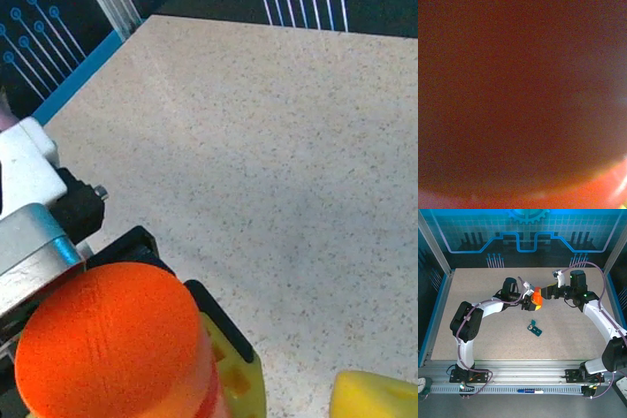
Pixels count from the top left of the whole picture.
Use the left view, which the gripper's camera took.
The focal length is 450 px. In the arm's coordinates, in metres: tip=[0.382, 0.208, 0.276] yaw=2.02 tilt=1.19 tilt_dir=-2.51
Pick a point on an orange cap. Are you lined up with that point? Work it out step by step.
Orange cap: at (109, 344)
Going straight down, the gripper lands at: (158, 395)
Error right in the image ≈ -0.009 m
Error up in the image ≈ 0.011 m
Image right, in the arm's axes = (cos(yaw), sin(yaw)) = (cos(2.02), sin(2.02)) = (-0.434, 0.901)
Image up, in the arm's axes = (-sin(yaw), cos(yaw)) = (-0.901, -0.434)
Move = error right * image right + error up * image up = -0.009 * (-0.434, 0.901) + 0.011 * (-0.901, -0.434) = (-0.006, -0.013) m
Goal = tip + move = (0.382, 0.208) + (-0.006, -0.013) = (0.376, 0.195) m
Length of the move = sqrt((-0.006)^2 + (-0.013)^2) = 0.014 m
Lined up (within 0.02 m)? 0.014 < 0.02, so yes
